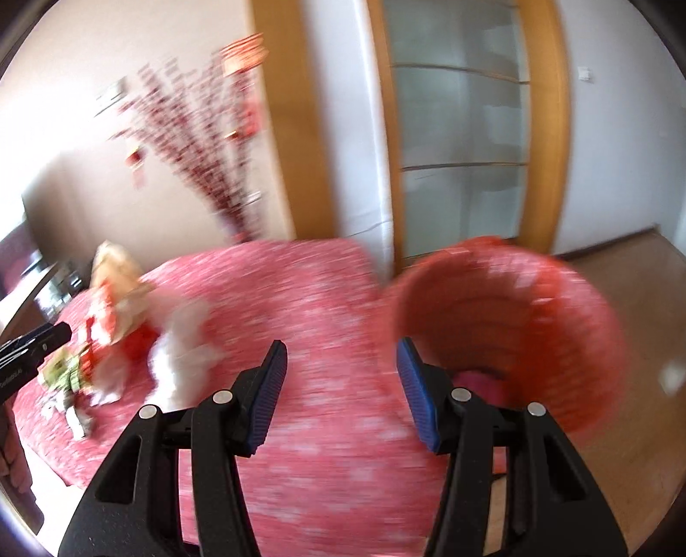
Input: What's the as-the-crow-flies distance from the surface at (328, 329) to the surface at (531, 221)? Round it.
Output: around 158 cm
Input: Check the photo: how much farther is the surface at (257, 105) than the surface at (431, 483)? Round it.
Output: around 53 cm
Input: How much distance separates the camera from the surface at (328, 329)? Round it.
Output: around 26 cm
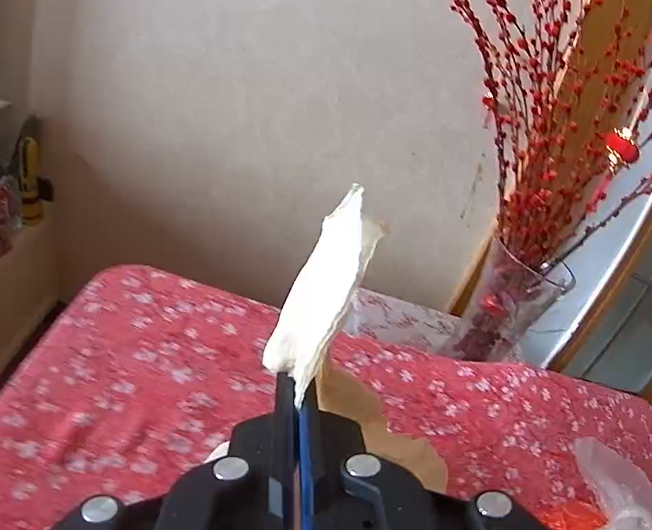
Input: What's the as-the-crow-flies distance from the surface at (64, 186) to the surface at (196, 104)? Round it.
Output: around 38 cm
Input: Check the photo: how much farther is the surface at (239, 112) than the surface at (39, 472)? Round it.
Output: around 57 cm
Input: How much distance separates the camera from the surface at (37, 206)? Round it.
Output: around 78 cm
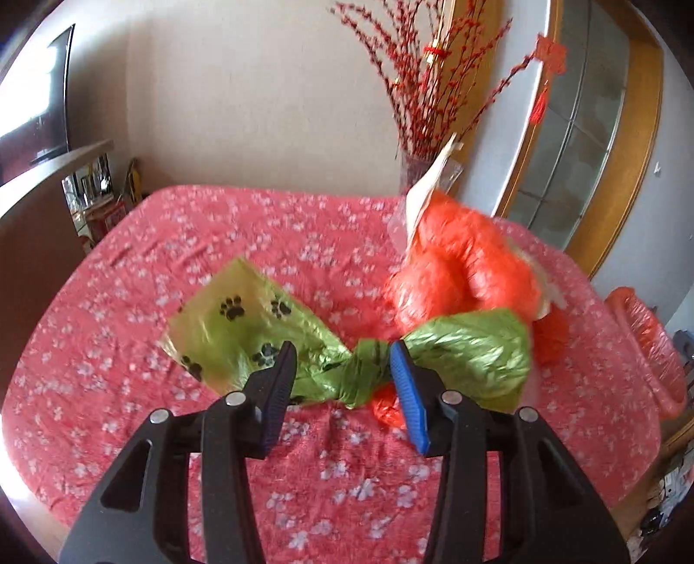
Input: What's the as-the-crow-flies distance from the surface at (452, 334) to the surface at (261, 341)? Round it.
Output: around 11 cm
Input: Check the photo: how much farther is the surface at (168, 172) than the surface at (486, 423)? Round it.
Output: around 67 cm
Input: How much distance separates the camera from the surface at (261, 341)? Round it.
Output: around 15 cm
